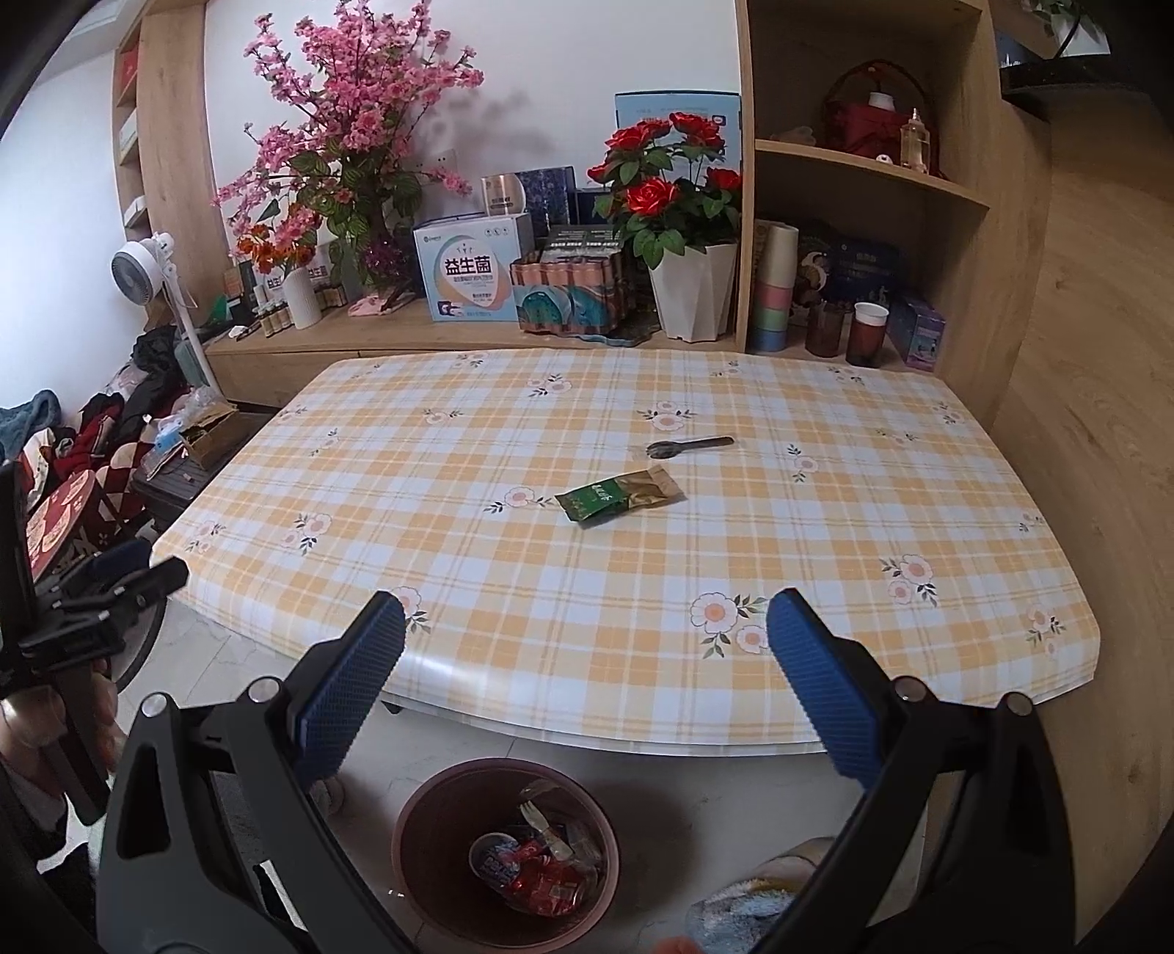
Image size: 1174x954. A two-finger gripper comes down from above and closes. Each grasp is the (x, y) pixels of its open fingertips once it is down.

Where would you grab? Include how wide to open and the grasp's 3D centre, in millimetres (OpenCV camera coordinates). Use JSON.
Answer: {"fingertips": [[606, 476], [630, 516]], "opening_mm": 64, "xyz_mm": [30, 25, 453]}

